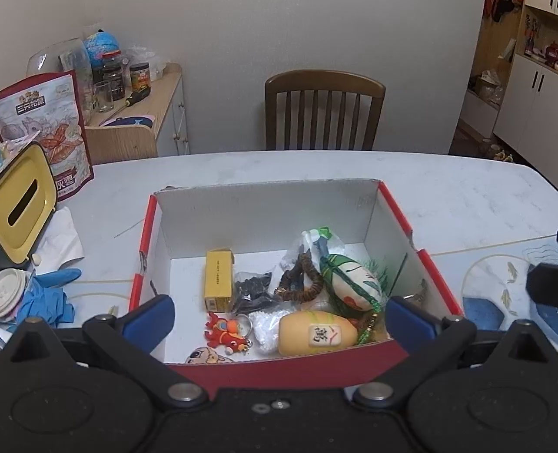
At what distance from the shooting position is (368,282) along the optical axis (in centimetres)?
26.8

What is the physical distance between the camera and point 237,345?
0.291 m

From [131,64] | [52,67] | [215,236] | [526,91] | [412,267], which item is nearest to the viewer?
[412,267]

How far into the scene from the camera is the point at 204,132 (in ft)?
3.725

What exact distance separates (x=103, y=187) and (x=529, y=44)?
9.523 ft

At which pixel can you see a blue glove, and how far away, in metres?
[48, 296], 0.284 metres

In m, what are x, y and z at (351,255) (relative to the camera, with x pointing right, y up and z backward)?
(0.090, -0.036, -0.395)

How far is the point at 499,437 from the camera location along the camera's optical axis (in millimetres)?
38

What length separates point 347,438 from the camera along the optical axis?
47mm

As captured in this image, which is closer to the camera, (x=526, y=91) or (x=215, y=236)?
(x=215, y=236)

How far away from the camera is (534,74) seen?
1.601 m

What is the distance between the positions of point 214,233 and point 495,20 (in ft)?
10.330

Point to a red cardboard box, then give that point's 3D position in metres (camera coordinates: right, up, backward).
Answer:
[267, 213], at (-0.013, 0.014, -0.361)

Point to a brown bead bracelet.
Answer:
[300, 285]

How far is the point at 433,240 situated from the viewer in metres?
0.430

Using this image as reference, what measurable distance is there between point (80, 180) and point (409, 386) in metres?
0.569

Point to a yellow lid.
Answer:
[6,205]

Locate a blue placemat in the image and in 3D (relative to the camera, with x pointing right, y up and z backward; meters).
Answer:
(549,318), at (0.375, -0.131, -0.314)

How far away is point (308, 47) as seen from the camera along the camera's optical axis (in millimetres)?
997

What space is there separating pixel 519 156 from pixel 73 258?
2.770 m

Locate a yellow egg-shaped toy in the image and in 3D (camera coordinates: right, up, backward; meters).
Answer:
(294,334), at (0.013, -0.089, -0.253)

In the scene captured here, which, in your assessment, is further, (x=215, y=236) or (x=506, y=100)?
(x=506, y=100)

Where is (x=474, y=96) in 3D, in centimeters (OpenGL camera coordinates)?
(176.6, 116.5, -233.7)
